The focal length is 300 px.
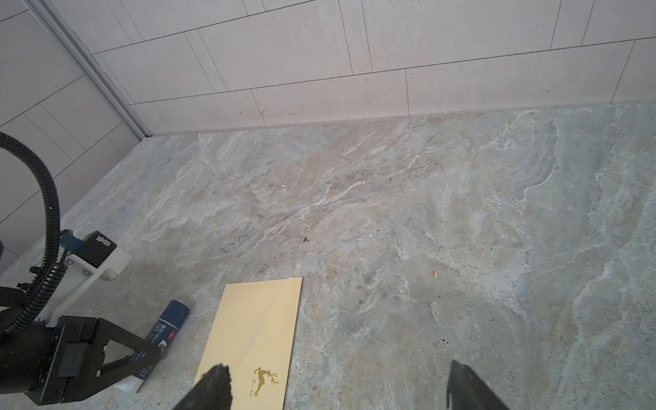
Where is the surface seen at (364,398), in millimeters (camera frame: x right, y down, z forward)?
(35, 168, 267)

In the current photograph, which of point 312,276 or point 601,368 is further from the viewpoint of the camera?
point 312,276

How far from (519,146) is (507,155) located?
0.025 m

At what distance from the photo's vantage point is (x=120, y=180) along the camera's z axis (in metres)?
0.699

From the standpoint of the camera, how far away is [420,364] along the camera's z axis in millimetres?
273

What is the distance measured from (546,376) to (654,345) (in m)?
0.090

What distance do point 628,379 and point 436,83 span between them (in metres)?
0.448

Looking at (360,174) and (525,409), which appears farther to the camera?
(360,174)

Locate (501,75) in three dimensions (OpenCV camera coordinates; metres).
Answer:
(0.284, -0.197, 0.478)

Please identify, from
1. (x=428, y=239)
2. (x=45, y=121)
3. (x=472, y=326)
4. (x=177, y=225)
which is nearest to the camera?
(x=472, y=326)

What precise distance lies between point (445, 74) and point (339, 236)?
1.080ft

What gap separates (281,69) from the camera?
605mm

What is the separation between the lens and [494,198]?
372 millimetres

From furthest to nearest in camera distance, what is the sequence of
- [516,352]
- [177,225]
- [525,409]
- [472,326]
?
[177,225], [472,326], [516,352], [525,409]

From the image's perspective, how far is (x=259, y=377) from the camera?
1.003ft

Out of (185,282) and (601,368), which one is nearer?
(601,368)

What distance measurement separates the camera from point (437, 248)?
34.8 cm

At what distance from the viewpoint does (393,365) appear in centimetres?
27.9

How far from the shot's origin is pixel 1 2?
62.6 centimetres

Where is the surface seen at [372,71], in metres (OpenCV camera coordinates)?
(0.082, -0.228, 0.548)

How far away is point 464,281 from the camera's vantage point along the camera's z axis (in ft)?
1.024

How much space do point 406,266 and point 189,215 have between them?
1.279 feet

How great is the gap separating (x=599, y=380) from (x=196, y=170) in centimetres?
67.2
